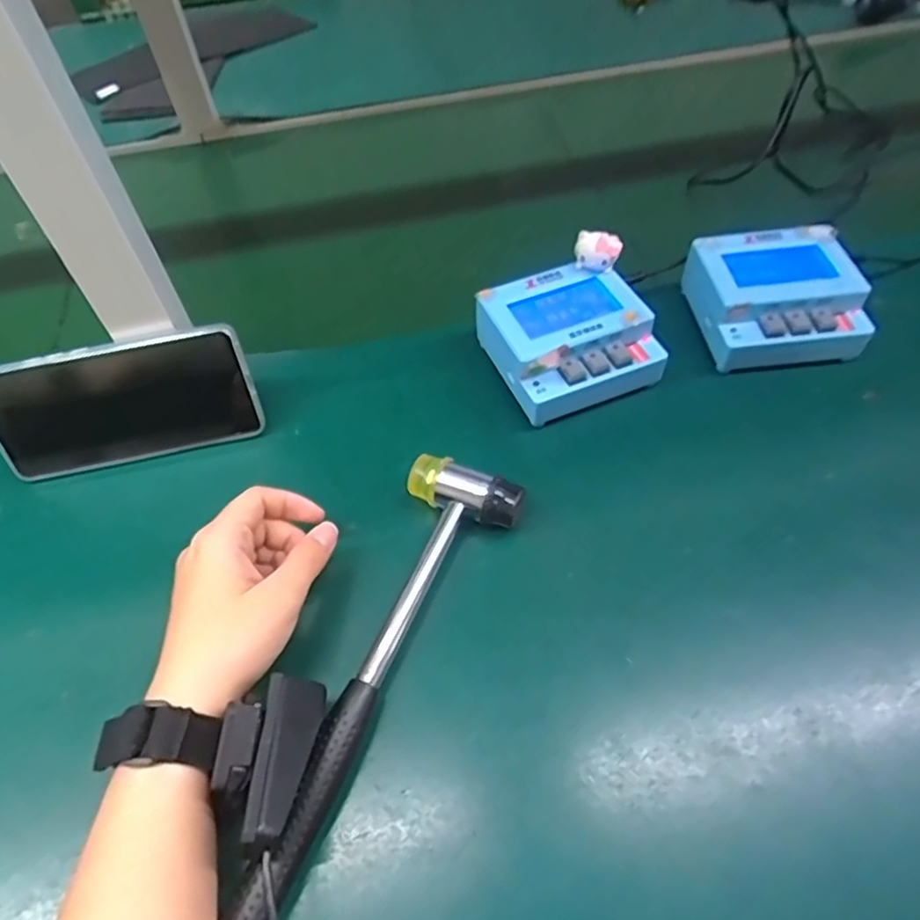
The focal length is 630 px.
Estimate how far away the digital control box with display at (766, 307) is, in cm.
45.2
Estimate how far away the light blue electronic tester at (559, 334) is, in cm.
43.9
